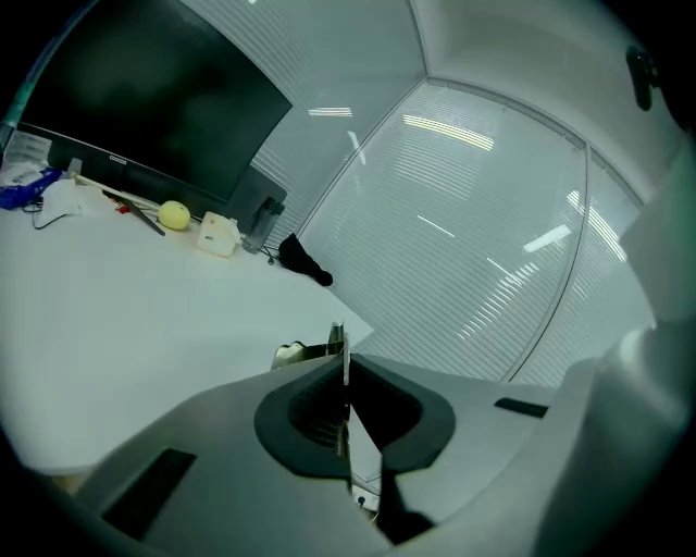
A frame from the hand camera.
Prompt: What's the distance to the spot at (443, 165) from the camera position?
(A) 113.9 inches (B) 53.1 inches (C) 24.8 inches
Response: C

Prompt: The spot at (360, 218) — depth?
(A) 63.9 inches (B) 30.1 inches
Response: B

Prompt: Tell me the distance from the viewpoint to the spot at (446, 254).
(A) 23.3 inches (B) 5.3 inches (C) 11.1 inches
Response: A

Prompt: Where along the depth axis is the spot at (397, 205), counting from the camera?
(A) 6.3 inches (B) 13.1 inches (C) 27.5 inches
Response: C

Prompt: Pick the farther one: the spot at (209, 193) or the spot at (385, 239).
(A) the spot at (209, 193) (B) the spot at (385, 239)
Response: B

